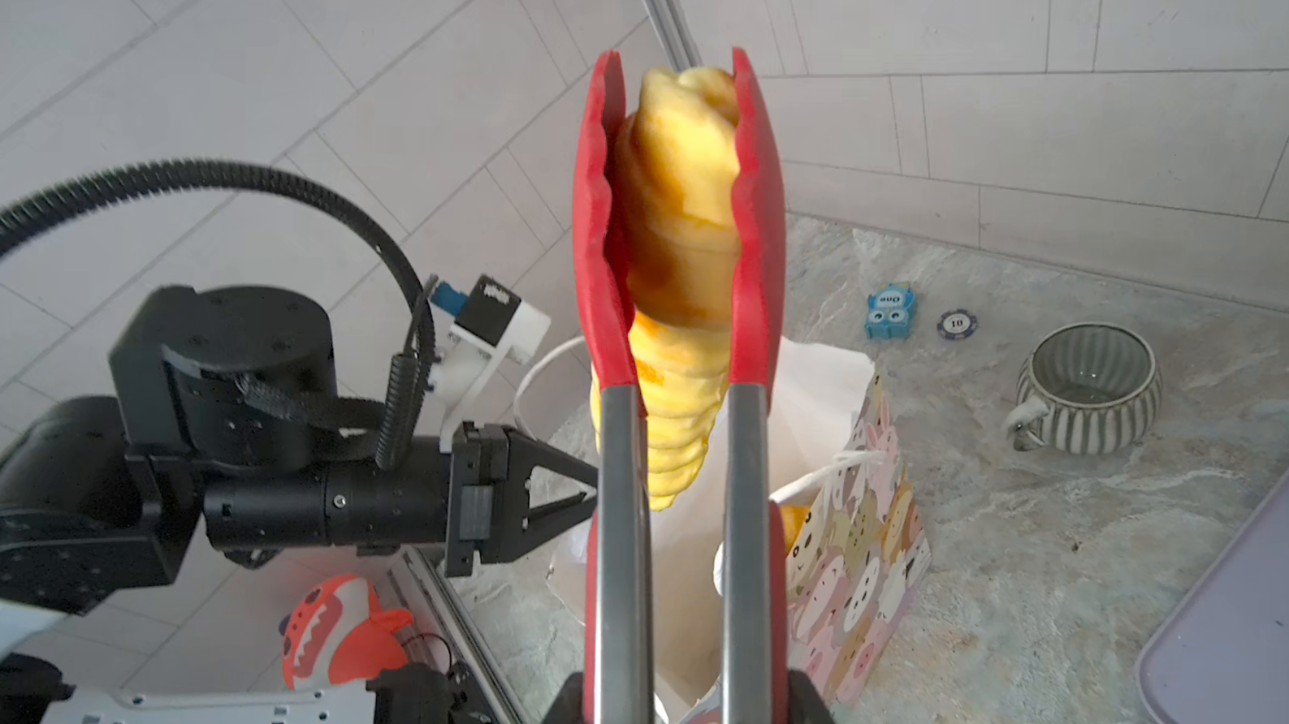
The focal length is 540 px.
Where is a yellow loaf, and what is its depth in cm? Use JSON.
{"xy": [672, 156], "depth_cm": 11.8}
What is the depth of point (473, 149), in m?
0.67
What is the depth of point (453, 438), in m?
0.29
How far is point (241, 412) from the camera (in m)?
0.23
